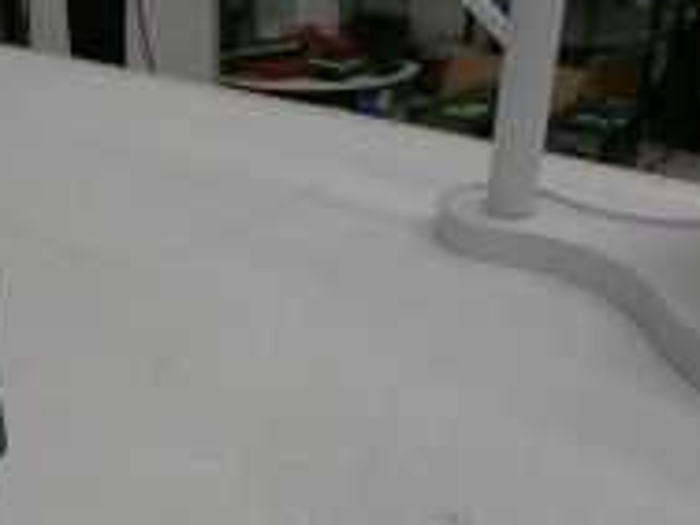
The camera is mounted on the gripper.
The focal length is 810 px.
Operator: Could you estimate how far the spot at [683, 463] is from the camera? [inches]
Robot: Approximately 8.4 in.
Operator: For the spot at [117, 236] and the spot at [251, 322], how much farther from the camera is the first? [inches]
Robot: Around 2.4 in deeper.
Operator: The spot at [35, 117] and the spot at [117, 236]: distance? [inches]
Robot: 8.2 in or so.
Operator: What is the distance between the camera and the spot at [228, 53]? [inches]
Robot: It's roughly 119.7 in from the lens.
